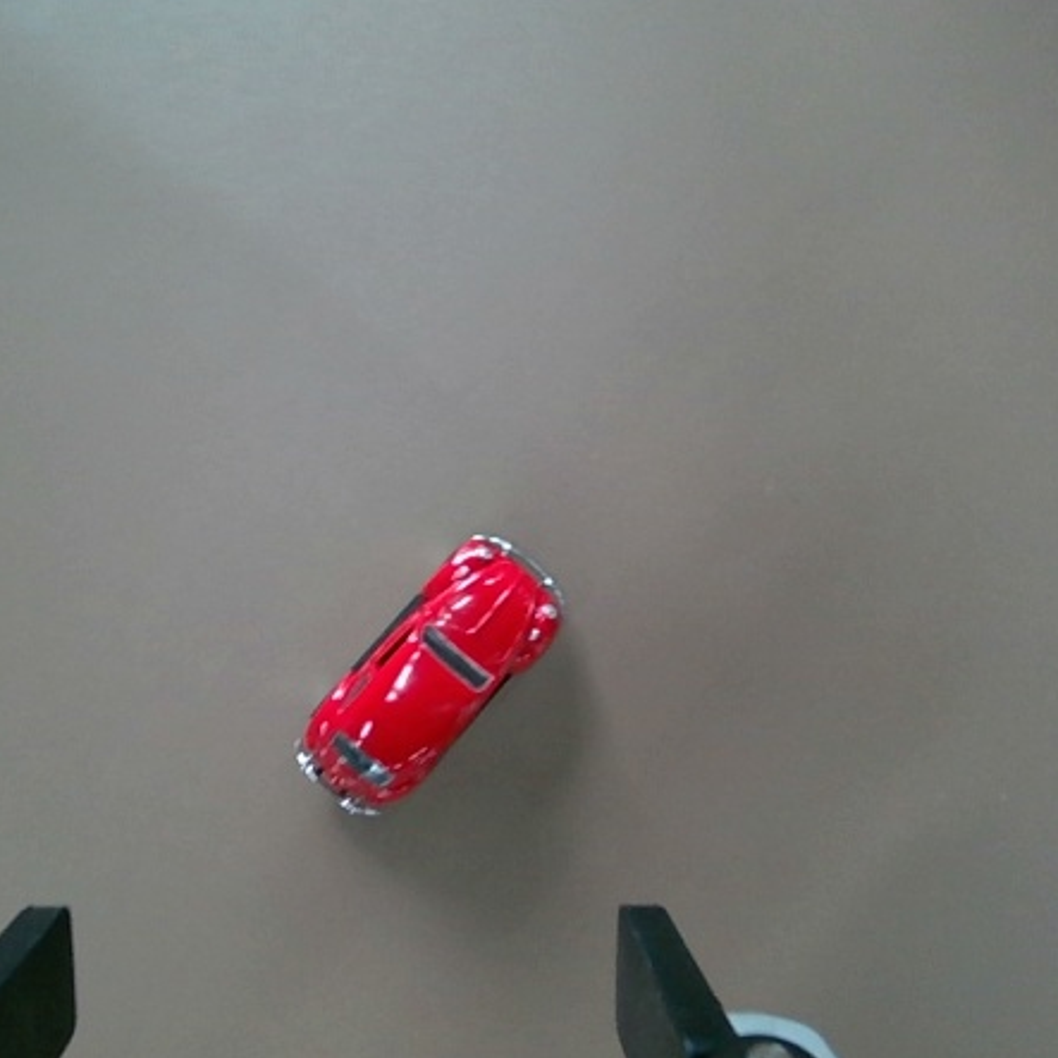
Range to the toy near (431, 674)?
11.3 inches

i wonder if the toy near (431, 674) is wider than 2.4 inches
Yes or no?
no

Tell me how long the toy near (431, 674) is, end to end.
3.9 inches

